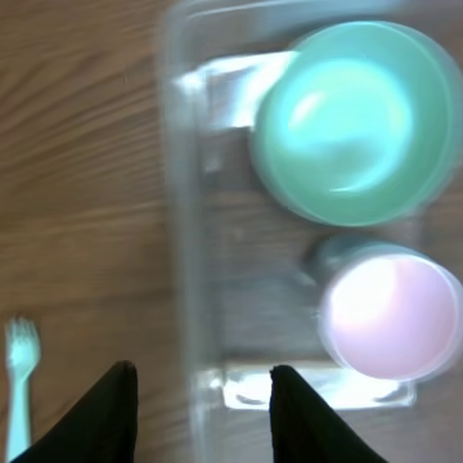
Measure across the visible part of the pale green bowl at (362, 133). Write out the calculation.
True size ≈ 12.2 cm
Edges: (310, 219), (418, 32)
Size in pixels = √((418 - 310)² + (219 - 32)²) = 216 px
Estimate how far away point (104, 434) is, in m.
0.067
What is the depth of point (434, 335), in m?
0.218
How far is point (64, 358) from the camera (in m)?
0.368
